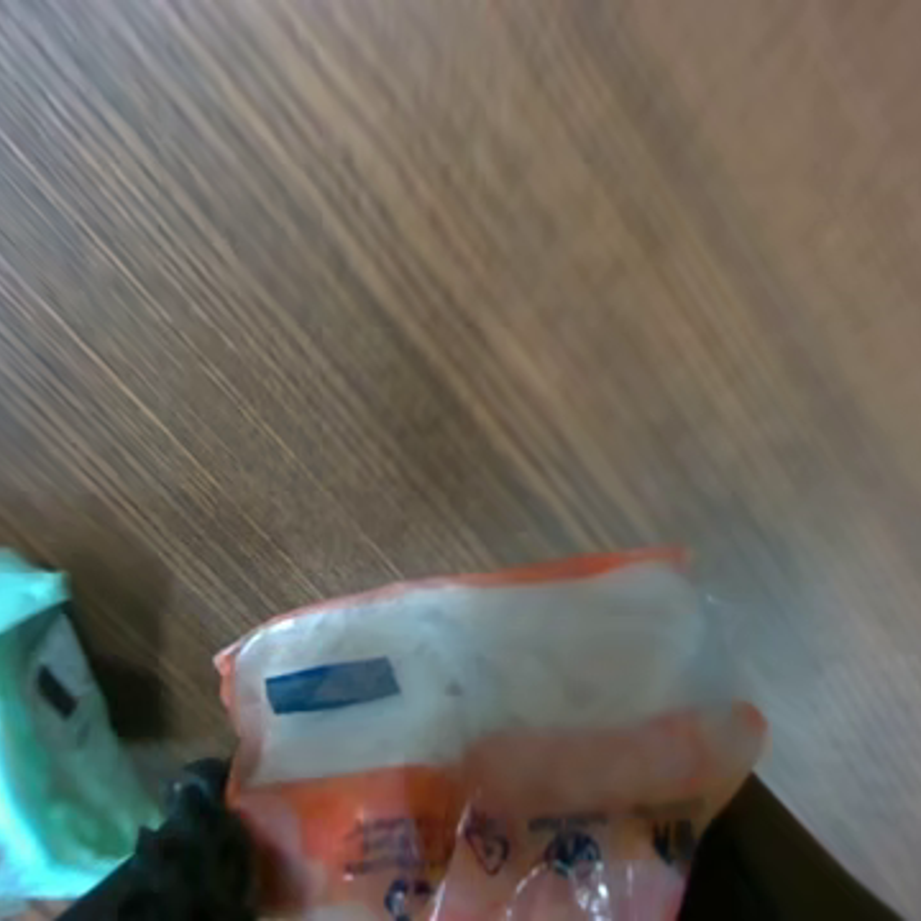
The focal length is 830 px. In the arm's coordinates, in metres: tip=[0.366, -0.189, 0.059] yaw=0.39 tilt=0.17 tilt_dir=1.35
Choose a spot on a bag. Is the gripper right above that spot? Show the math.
Bag: at (500, 725)
Spot straight below the gripper: (449, 514)
Error right in the image: about 0.000 m
Error up in the image: about 0.018 m, ignoring height (the point only appears below the landing spot because of the viewpoint)
Image right, in the arm's axes = (cos(yaw), sin(yaw)) = (cos(0.39), sin(0.39)) = (0.925, 0.380)
Image up, in the arm's axes = (-sin(yaw), cos(yaw)) = (-0.380, 0.925)
Move = error right * image right + error up * image up = 0.000 * (0.925, 0.380) + 0.018 * (-0.380, 0.925) = (-0.007, 0.017) m
New position = tip + move = (0.366, -0.189) + (-0.007, 0.017) = (0.359, -0.172) m
Distance to move = sqrt((-0.007)^2 + 0.017^2) = 0.018 m
Lined up (within 0.02 m)? 0.018 < 0.02, so yes
